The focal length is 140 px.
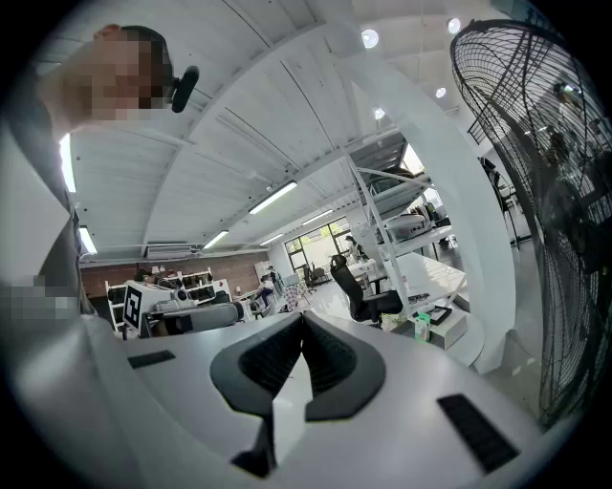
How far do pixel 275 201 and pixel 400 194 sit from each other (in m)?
3.06

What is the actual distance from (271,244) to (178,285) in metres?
3.46

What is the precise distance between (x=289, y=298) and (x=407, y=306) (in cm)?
321.9

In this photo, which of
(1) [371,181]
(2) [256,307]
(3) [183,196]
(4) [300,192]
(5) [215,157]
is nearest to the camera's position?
(1) [371,181]

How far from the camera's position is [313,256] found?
5.18m

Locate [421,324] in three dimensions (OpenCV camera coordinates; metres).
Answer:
(0.476, 0.344, 0.452)

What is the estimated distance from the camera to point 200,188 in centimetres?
210.6

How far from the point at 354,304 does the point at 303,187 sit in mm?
2921

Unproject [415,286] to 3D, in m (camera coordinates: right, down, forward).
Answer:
(1.008, 0.414, 1.111)

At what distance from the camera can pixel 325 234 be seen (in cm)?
513.4

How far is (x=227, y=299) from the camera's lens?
416.6 centimetres

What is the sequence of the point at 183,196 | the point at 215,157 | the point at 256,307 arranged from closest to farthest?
1. the point at 215,157
2. the point at 183,196
3. the point at 256,307

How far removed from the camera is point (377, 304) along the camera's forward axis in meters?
1.29

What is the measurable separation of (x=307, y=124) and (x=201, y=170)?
1.70 m

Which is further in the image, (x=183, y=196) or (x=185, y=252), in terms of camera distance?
(x=185, y=252)

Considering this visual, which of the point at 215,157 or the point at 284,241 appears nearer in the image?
the point at 215,157

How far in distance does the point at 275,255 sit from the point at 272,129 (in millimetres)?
4461

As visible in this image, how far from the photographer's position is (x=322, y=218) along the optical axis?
518.2 cm

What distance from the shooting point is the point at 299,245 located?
5.29 m

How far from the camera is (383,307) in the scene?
4.190 ft

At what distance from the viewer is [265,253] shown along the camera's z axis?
600.5cm

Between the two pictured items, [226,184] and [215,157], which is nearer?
[215,157]

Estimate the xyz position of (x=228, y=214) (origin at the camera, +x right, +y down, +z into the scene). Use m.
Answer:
(-1.996, -0.689, 3.382)
